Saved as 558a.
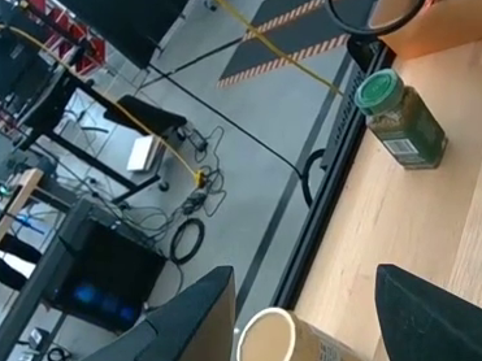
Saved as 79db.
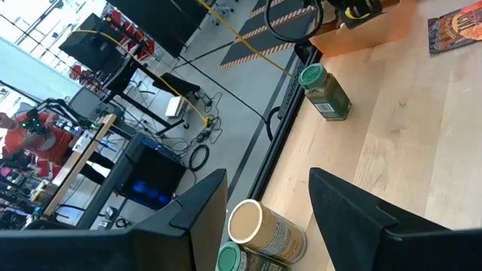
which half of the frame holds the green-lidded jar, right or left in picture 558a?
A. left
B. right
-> B.
